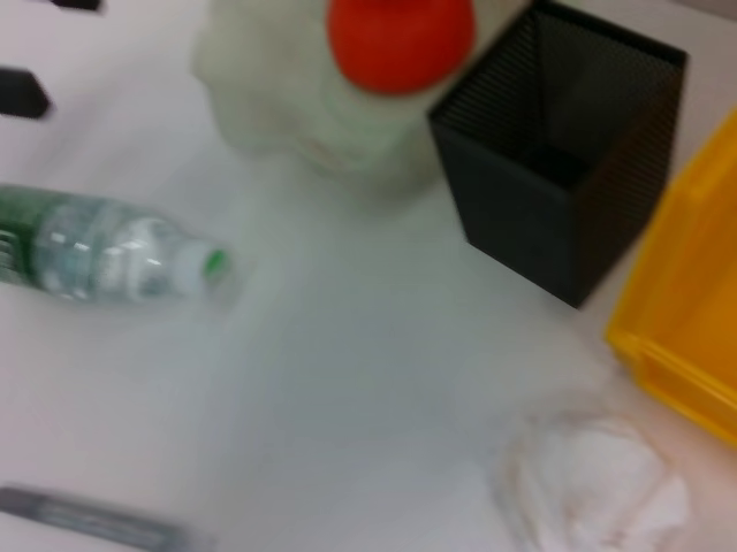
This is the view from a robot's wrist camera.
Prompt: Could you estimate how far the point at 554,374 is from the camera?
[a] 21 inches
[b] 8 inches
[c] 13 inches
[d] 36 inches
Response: [c] 13 inches

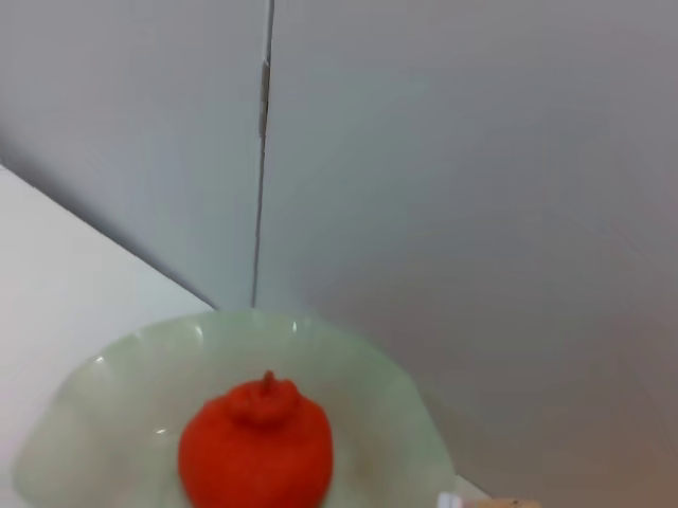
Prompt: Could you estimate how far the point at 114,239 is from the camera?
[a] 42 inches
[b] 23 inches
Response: [b] 23 inches

